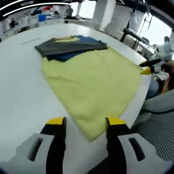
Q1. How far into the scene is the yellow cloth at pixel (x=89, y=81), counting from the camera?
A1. As far as I can tell, the yellow cloth at pixel (x=89, y=81) is 7.4 inches from the camera.

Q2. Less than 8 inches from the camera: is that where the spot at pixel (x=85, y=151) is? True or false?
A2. true

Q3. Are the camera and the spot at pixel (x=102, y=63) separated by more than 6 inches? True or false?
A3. true

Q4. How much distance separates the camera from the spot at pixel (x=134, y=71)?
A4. In this image, the depth of the spot at pixel (x=134, y=71) is roughly 11.0 inches.

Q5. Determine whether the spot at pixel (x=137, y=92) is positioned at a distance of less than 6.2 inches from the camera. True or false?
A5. false

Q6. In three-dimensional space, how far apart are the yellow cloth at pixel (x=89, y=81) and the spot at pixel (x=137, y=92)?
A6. The vector from the yellow cloth at pixel (x=89, y=81) to the spot at pixel (x=137, y=92) has a length of 6.0 inches.

